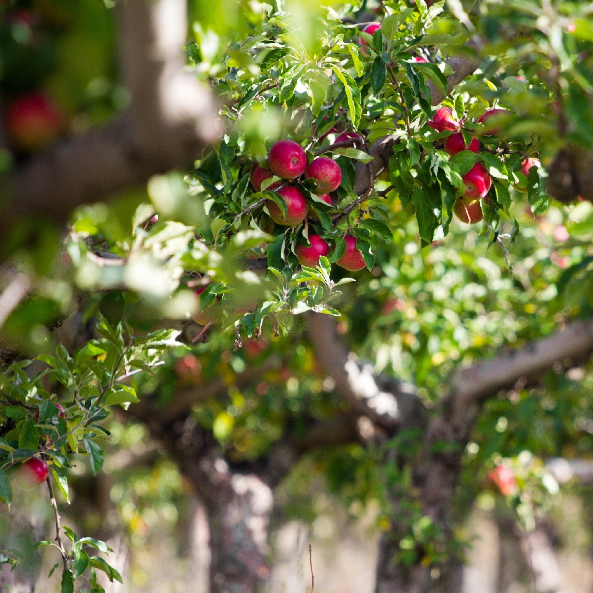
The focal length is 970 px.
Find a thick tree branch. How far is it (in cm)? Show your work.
Pixel: (196, 395)
Edges: (136, 417), (278, 363)
Span in the image = sqrt((278 - 136)**2 + (417 - 363)**2) = 152 px
Real span ~ 56.7 cm
Depth = focal length * real span / span in the image = 970 * 56.7 / 152 = 361.8 cm
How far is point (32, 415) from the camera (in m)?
1.72
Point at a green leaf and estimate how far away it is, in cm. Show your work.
Pixel: (350, 95)
Edges: (336, 66), (357, 127)
Span in the image = sqrt((357 - 336)**2 + (127 - 66)**2) = 65 px
Real span ~ 10.9 cm
Depth = focal length * real span / span in the image = 970 * 10.9 / 65 = 162.7 cm
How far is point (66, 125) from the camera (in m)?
1.12
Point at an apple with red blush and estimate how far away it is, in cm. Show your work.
Pixel: (32, 121)
Edges: (28, 150), (37, 92)
Span in the image = sqrt((37 - 28)**2 + (150 - 92)**2) = 59 px
Real span ~ 6.6 cm
Depth = focal length * real span / span in the image = 970 * 6.6 / 59 = 108.5 cm
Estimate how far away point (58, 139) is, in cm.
110.6
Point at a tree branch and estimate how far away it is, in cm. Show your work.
Pixel: (353, 376)
Edges: (307, 318), (397, 427)
Span in the image = sqrt((397 - 307)**2 + (427 - 318)**2) = 141 px
Real span ~ 47.6 cm
Depth = focal length * real span / span in the image = 970 * 47.6 / 141 = 327.5 cm
